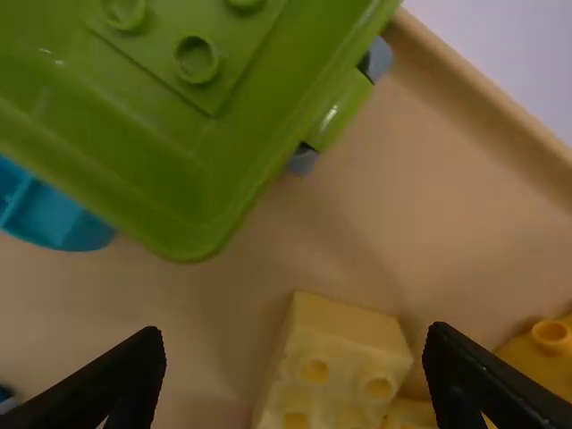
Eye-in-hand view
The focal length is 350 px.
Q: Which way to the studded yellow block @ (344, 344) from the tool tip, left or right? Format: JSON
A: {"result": "right"}
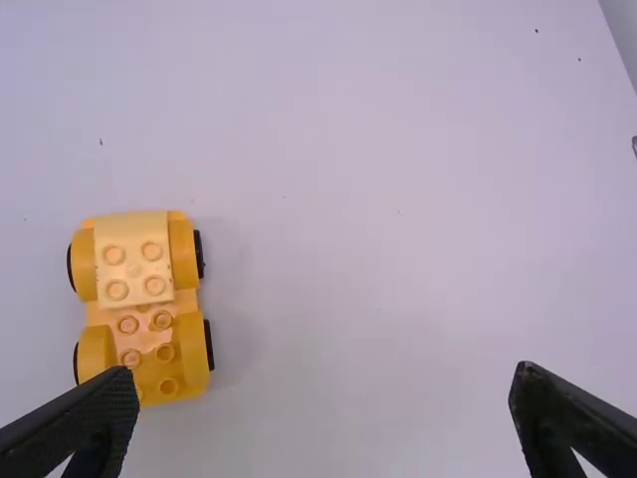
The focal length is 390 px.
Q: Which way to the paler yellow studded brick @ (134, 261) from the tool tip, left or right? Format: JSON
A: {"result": "left"}
